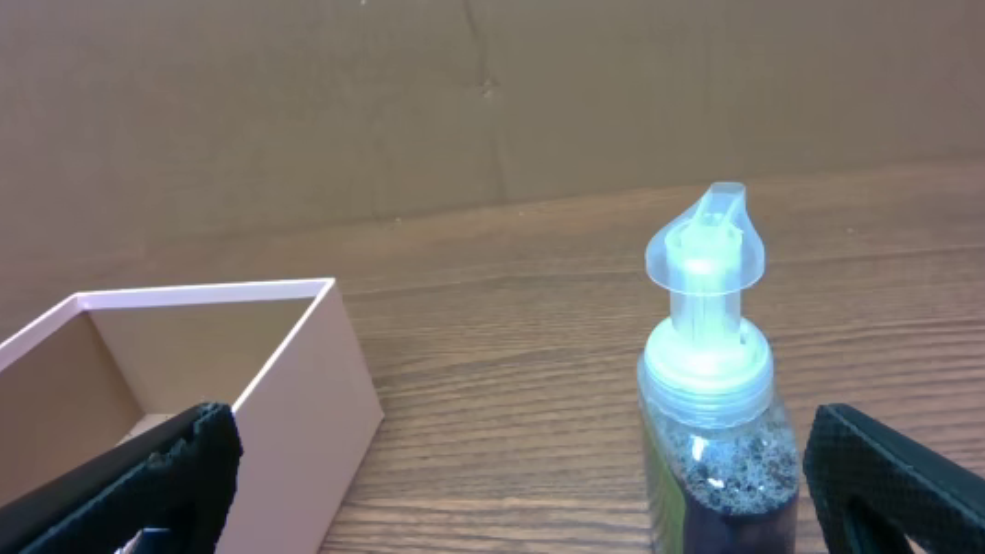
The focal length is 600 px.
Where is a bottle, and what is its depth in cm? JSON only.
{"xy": [717, 442], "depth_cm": 18.9}
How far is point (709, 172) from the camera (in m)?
0.60
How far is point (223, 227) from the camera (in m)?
0.70
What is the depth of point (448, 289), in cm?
50.4
